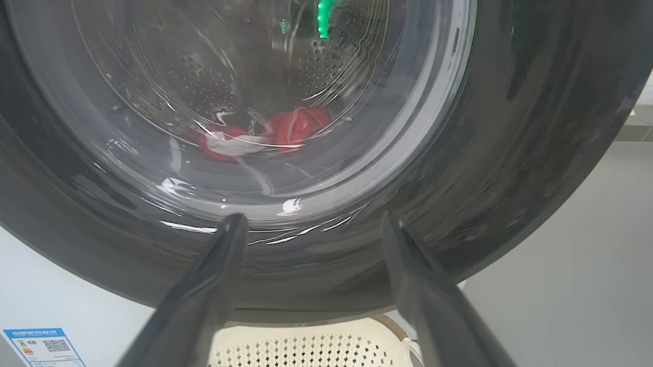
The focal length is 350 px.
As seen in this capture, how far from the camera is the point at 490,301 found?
67.7 centimetres

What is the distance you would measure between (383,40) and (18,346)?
563 millimetres

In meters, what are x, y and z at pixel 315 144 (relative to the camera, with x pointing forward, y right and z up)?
(0.368, -0.011, 0.041)

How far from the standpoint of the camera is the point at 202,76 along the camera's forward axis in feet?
1.09

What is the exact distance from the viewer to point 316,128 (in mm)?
370

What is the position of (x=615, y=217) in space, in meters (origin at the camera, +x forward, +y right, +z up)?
(0.976, 0.823, -0.096)

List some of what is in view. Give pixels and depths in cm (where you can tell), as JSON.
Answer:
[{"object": "washing machine door", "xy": [540, 97]}, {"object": "clothes", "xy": [301, 125], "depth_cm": 37.2}]

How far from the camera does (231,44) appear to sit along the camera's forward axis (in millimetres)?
323

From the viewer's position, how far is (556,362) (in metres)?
0.58

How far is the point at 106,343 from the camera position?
0.42 metres

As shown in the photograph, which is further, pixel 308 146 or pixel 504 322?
pixel 504 322

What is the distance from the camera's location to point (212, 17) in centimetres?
30.7

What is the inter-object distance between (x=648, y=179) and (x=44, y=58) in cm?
161.9

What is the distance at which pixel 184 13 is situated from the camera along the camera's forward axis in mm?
299

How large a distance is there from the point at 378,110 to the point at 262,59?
0.12 metres

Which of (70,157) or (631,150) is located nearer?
(70,157)

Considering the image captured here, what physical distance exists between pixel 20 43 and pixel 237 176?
202 millimetres
